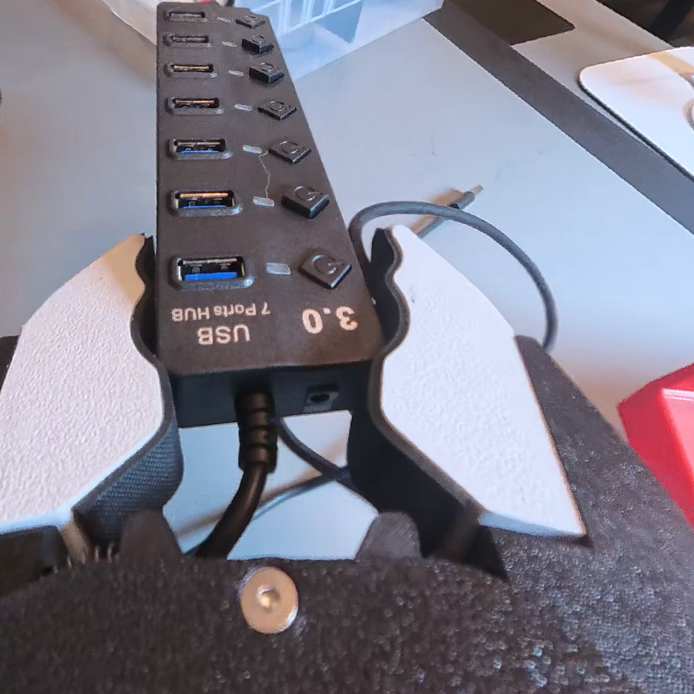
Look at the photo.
> Estimate the camera's range to the surface at (x=321, y=10).
31.8cm.
> How far is the surface at (x=327, y=506) from where the picture was taken?
22.8cm.
> Estimate the real-world distance between the surface at (x=294, y=575) and the surface at (x=582, y=408).
5.4cm.
